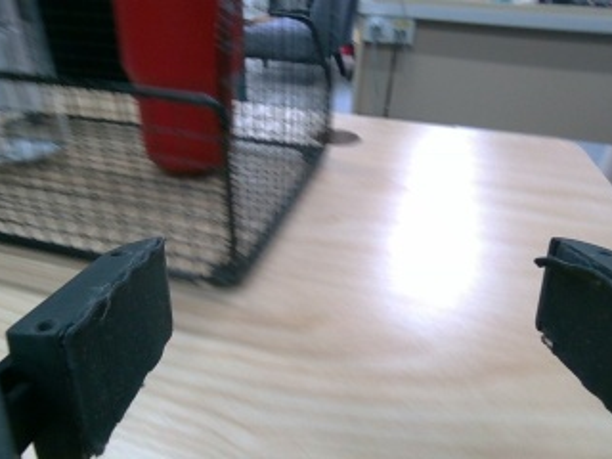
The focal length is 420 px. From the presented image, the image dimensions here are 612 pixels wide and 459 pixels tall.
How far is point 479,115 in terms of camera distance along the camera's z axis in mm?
1516

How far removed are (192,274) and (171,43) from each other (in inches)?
6.02

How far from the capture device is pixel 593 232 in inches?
11.06

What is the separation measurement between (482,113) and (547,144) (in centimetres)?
119.5

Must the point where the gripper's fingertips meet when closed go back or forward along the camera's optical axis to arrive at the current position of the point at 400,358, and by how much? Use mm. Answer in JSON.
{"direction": "forward", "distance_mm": 73}

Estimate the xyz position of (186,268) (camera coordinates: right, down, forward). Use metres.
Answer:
(-0.067, 0.022, 0.236)

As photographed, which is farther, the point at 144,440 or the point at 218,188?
the point at 218,188

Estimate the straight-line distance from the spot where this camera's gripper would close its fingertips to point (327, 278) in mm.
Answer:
123

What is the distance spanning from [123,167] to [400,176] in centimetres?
23.2

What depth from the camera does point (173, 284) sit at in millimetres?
228

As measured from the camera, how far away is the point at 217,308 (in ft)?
0.69

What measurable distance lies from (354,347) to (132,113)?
402mm

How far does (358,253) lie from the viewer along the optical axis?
10.03 inches

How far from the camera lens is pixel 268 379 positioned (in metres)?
0.17

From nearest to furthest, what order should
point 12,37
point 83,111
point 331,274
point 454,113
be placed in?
point 331,274
point 12,37
point 83,111
point 454,113

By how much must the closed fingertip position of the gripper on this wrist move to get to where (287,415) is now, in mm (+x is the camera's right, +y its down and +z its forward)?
(-19, 66, 49)

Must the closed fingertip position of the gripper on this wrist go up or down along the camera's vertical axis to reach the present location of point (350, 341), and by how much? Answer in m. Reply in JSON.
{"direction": "down", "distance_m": 0.046}

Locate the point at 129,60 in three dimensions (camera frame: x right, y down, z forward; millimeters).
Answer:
(-123, -118, 291)

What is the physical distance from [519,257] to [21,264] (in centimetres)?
29.4

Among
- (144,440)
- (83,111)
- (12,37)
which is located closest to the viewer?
(144,440)

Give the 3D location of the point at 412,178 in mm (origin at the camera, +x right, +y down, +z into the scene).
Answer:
(90, -43, 350)

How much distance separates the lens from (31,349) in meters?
0.06

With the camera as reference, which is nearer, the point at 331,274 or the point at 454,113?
the point at 331,274

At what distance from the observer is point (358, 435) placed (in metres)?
0.15

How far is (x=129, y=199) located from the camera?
0.30 meters

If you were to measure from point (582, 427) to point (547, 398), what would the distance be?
0.01m

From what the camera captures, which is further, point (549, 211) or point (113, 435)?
point (549, 211)
